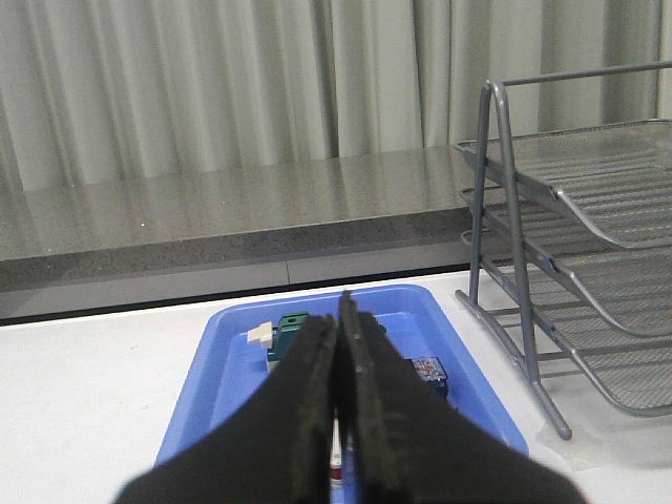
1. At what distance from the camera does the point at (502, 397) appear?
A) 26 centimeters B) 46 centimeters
B)
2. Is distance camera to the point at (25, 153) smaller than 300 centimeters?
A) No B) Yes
B)
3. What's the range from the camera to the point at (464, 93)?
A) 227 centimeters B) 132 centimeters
B)
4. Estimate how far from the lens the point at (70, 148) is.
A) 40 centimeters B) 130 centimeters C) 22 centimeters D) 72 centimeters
B)
